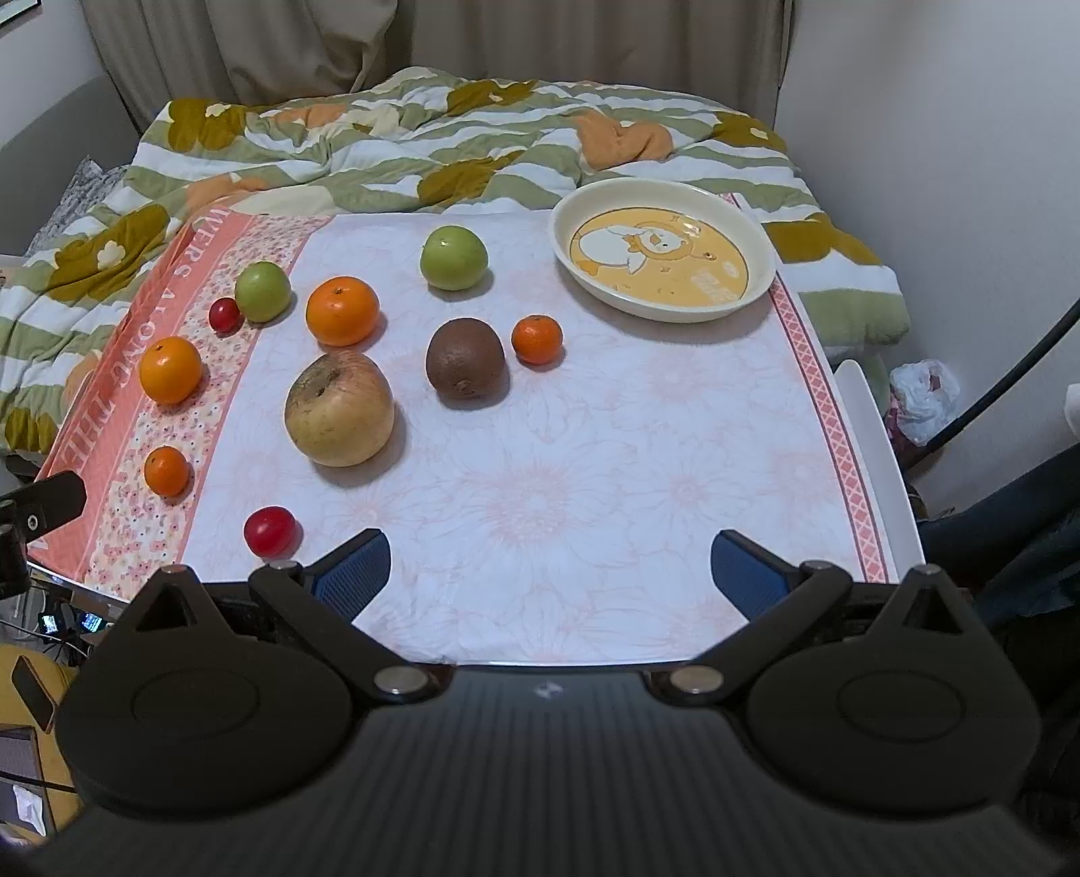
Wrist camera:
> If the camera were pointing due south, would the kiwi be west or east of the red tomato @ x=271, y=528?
west
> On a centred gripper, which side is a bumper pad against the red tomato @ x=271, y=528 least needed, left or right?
right
